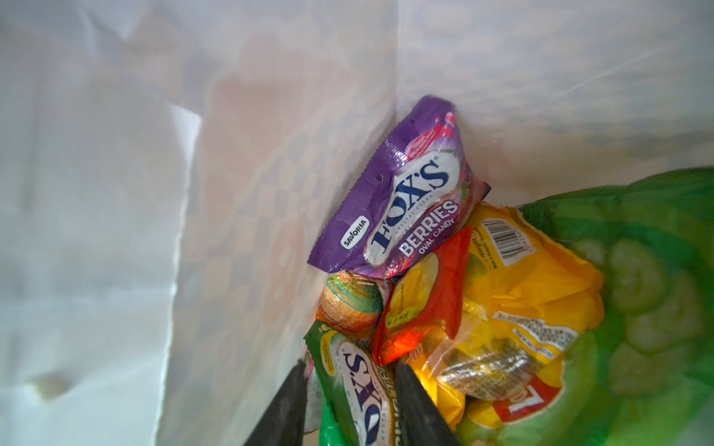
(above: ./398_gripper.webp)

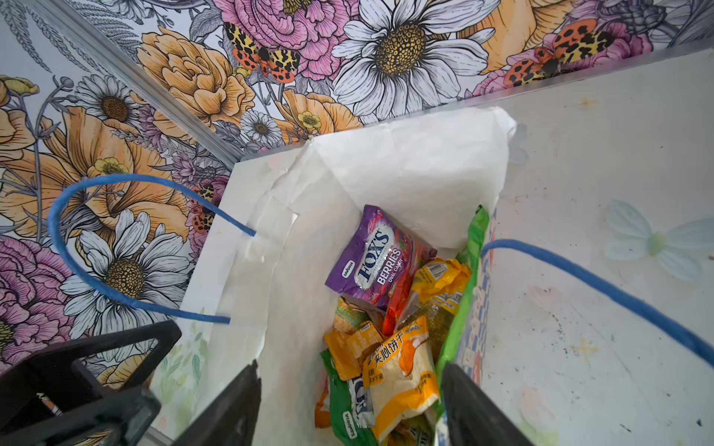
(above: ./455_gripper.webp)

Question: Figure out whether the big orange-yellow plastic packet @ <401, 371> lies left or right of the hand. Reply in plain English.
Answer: The answer is right.

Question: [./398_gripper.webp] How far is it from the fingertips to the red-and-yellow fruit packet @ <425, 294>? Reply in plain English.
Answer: Estimated at 11 centimetres.

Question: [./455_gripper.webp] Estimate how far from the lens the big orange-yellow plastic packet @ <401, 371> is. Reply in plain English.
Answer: Approximately 24 centimetres.

